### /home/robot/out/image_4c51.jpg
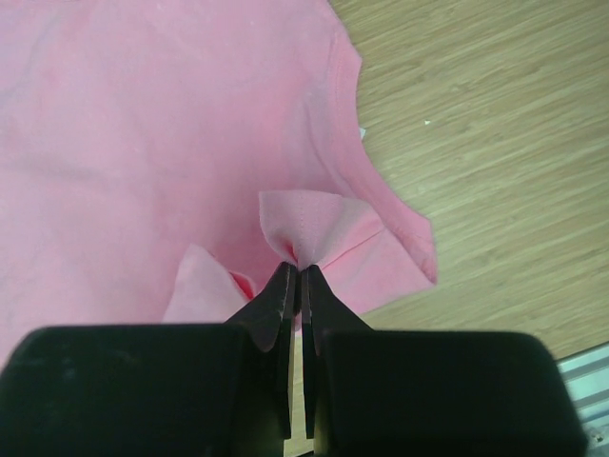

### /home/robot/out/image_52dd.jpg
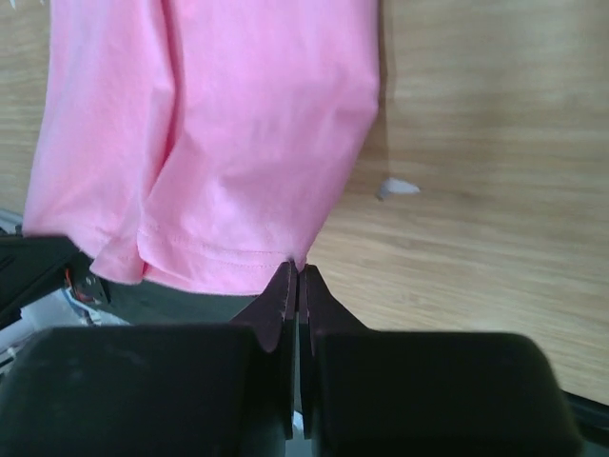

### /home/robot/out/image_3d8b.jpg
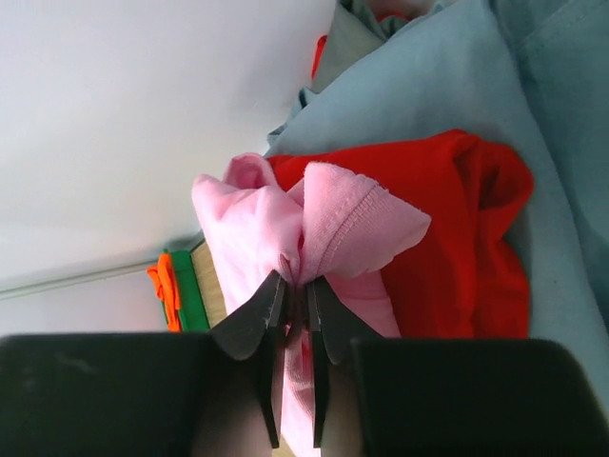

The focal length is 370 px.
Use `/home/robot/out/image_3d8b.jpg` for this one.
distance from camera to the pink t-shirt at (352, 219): 13 centimeters
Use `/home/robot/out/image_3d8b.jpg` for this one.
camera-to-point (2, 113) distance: 24 centimeters
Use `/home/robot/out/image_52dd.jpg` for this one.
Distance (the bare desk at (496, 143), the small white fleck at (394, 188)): 5 centimeters
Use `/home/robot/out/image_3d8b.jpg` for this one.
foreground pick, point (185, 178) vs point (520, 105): point (520, 105)
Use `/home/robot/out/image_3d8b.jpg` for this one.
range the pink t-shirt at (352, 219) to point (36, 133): 28 centimeters
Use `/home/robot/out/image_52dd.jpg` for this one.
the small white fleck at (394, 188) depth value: 18 centimeters
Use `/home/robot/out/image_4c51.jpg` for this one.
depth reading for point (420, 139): 31 centimeters
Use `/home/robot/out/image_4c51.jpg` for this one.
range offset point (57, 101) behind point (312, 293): 20 centimeters
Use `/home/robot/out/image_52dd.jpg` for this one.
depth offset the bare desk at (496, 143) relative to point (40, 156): -10 centimeters
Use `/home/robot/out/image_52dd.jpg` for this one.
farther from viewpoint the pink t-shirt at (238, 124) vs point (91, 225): point (91, 225)
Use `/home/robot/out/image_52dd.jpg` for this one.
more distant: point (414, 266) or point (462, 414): point (414, 266)
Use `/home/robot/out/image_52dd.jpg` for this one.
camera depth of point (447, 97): 15 centimeters
